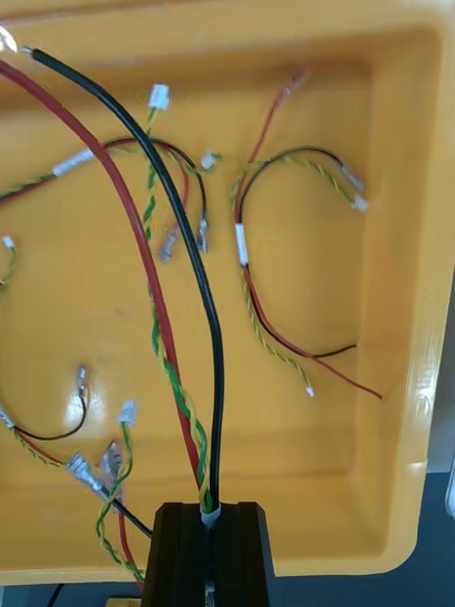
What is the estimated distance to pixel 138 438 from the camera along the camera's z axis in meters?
0.307

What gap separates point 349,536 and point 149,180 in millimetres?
255

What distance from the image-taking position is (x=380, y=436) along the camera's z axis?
0.262 m

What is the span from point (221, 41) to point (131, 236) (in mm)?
120

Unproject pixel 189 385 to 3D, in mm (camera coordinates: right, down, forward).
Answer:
(-25, 54, 288)

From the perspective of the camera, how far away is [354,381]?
0.939ft

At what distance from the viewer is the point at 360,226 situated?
0.800 feet

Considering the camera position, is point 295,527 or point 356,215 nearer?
point 356,215

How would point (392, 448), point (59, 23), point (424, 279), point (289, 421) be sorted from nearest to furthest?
point (59, 23) → point (424, 279) → point (392, 448) → point (289, 421)

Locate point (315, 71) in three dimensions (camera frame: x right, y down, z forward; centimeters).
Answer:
(4.2, -11.2, 21.0)

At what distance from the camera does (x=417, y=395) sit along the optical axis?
0.731 ft

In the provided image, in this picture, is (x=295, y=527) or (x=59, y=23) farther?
(x=295, y=527)

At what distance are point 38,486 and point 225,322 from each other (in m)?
0.200

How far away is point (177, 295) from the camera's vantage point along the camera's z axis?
0.260m

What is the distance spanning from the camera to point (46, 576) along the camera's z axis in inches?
11.16

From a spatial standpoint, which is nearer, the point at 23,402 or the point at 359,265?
the point at 359,265

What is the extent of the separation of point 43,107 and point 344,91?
0.492 feet

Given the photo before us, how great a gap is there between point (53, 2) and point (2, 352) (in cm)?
20.6

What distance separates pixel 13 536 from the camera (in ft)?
0.988

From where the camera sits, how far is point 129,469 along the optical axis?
311 mm

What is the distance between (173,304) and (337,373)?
11.5cm

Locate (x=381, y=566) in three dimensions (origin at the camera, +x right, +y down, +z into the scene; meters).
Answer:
(0.097, 0.167, 0.279)

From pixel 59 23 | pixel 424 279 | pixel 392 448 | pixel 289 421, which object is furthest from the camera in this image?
pixel 289 421
